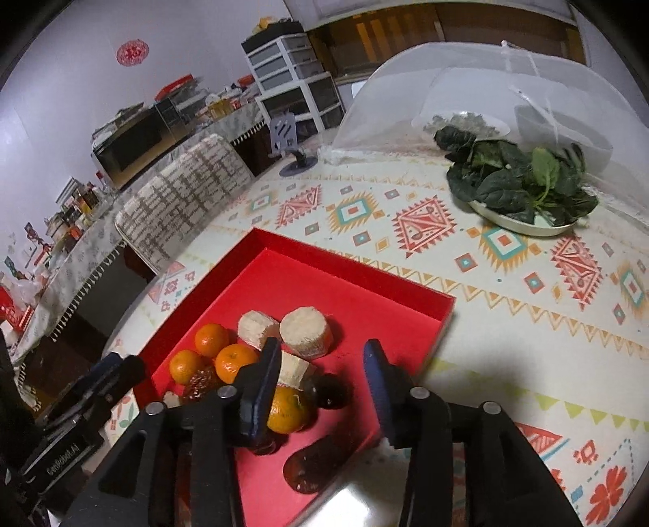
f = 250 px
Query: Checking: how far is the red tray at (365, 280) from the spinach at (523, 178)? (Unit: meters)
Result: about 0.193 metres
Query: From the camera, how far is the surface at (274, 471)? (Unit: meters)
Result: about 0.137 metres
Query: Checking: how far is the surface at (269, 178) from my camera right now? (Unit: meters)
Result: about 0.473 metres
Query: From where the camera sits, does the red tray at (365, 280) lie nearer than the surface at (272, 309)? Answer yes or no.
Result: yes
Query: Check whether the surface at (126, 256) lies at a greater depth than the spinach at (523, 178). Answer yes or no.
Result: yes
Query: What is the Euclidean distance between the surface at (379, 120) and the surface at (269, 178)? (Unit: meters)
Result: about 0.247 metres
